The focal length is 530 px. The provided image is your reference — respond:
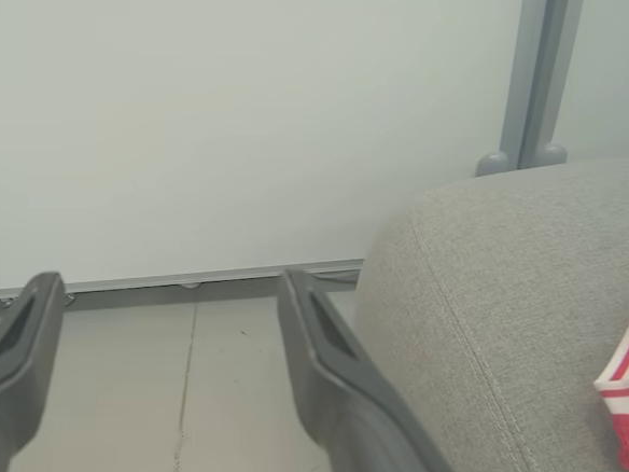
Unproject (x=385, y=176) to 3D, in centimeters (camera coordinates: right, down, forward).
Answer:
(9.6, -8.6, 82.1)

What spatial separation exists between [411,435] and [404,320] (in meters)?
0.374

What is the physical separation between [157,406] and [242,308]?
0.795 ft

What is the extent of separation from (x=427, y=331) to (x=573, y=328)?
0.297 ft

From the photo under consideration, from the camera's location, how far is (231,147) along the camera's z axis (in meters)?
0.754

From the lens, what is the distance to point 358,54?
71.7 cm

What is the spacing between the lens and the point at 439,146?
810 mm

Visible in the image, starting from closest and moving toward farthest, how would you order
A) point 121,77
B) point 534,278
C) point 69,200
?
point 534,278 < point 121,77 < point 69,200

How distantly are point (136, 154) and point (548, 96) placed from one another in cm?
55.7

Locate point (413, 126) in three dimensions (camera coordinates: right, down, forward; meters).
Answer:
(0.128, -0.149, 0.786)

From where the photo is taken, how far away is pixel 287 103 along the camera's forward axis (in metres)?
0.735

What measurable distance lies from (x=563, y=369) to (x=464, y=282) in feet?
0.315

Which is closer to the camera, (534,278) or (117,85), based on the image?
(534,278)

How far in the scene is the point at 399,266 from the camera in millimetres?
483

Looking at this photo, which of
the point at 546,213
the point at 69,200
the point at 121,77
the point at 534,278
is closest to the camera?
the point at 534,278

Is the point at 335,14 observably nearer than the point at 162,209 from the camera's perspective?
Yes

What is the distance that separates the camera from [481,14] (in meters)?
0.719

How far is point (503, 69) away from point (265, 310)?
0.488 m

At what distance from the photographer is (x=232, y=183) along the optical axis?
30.99 inches

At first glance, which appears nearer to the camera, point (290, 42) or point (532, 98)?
point (290, 42)

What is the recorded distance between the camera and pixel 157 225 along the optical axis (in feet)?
2.642

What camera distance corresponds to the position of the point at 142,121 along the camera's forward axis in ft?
2.331

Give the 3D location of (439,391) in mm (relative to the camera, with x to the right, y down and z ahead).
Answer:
(78, 102, 376)
